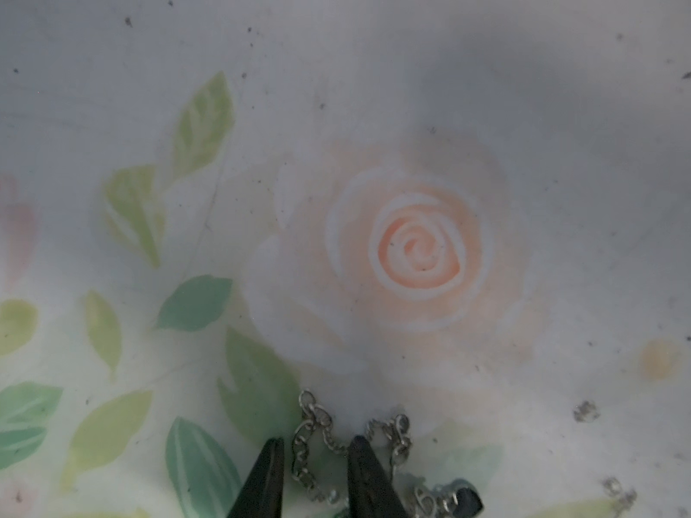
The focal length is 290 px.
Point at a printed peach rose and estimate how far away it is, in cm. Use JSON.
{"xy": [386, 283], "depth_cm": 9.2}
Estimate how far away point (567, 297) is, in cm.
9.1
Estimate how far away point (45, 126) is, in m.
0.092
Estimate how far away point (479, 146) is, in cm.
8.9
